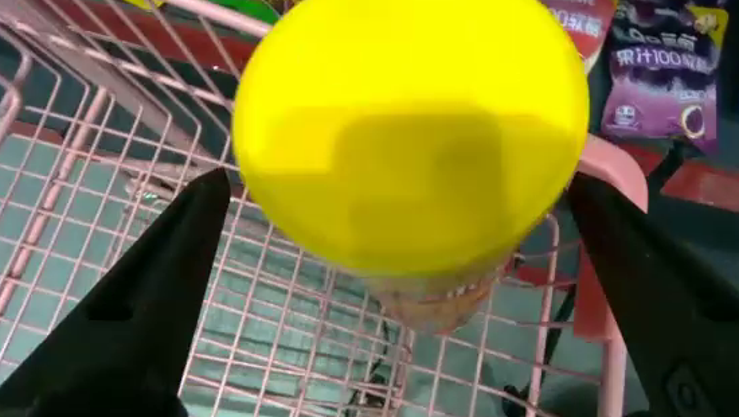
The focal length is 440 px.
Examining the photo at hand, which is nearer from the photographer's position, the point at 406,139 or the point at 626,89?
the point at 406,139

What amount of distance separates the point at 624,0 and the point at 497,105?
0.483 metres

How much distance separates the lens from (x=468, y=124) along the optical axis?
0.085 meters

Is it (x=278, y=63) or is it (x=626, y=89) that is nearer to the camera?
(x=278, y=63)

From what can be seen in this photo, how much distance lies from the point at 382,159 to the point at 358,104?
13 millimetres

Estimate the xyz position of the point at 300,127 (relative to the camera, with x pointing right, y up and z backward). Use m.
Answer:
(-0.014, 0.017, -0.091)

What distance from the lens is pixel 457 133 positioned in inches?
3.36

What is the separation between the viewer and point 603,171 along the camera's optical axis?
7.09 inches

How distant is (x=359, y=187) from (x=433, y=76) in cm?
2.8

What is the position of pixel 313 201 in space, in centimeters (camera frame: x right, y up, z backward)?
(-1.1, 0.1, -8.8)

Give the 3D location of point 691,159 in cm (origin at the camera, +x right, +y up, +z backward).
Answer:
(30.9, 4.7, -41.7)

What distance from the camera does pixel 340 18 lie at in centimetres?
9.6

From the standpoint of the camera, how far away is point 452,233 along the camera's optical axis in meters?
0.082

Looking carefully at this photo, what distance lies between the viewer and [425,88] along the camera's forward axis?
89mm

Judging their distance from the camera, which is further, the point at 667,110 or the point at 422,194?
the point at 667,110

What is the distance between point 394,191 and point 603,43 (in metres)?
0.456

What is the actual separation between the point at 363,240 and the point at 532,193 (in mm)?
33

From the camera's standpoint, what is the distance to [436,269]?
0.275 feet

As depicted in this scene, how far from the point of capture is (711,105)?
41.9 centimetres

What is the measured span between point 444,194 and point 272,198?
0.115ft

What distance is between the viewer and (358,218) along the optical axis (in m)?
0.085
